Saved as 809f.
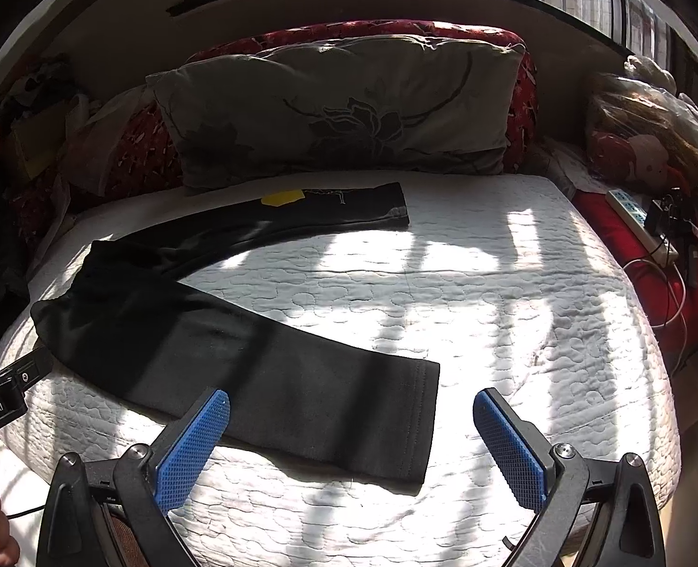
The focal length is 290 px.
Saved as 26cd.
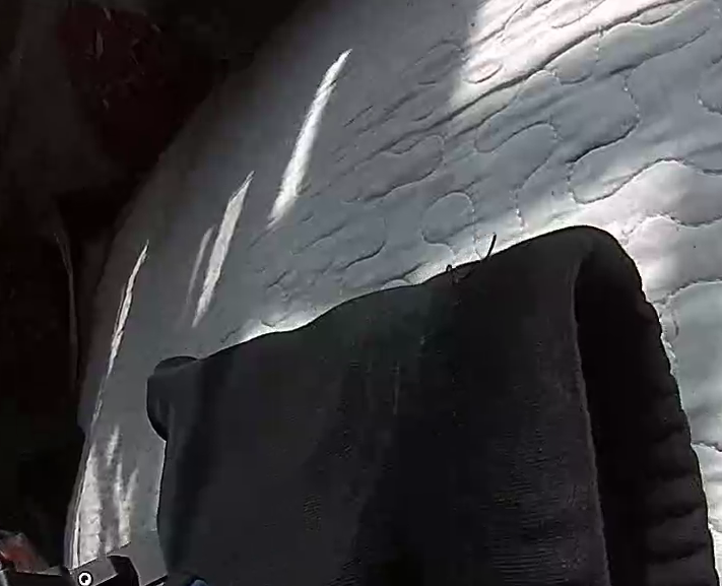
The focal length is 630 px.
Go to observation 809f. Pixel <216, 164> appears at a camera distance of 473 mm.
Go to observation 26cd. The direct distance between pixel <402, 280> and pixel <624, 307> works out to 94 mm.
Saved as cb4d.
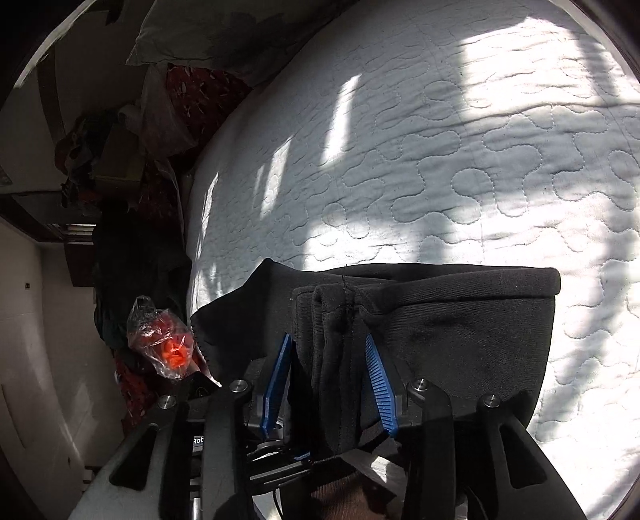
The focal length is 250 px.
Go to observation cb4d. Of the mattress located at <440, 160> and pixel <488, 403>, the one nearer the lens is pixel <488, 403>.
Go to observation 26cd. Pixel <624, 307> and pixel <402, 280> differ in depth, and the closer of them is pixel <624, 307>.
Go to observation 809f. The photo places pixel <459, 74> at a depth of 346 mm.
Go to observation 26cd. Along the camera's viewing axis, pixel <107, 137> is 734 mm out.
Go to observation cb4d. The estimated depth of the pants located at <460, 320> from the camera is 102 mm.
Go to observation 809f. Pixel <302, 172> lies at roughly 495 mm from the camera.
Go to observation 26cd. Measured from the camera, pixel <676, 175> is 122 mm away.
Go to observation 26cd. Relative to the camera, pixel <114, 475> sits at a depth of 438 mm.
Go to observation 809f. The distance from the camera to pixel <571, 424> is 173 mm.
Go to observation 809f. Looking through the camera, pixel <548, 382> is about 205 mm away.
